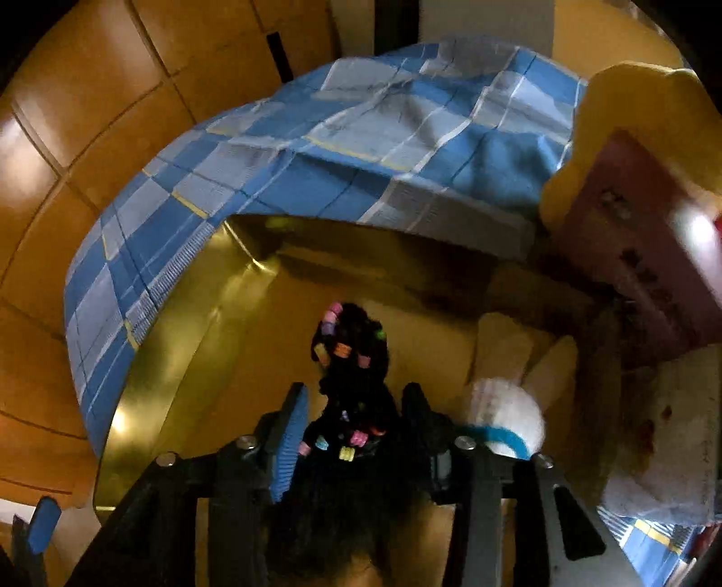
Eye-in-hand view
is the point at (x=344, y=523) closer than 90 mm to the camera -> No
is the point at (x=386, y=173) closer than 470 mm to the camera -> Yes
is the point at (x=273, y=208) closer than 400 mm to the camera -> Yes
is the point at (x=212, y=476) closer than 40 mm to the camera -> No
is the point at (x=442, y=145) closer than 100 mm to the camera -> No
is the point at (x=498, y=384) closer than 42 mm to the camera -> No
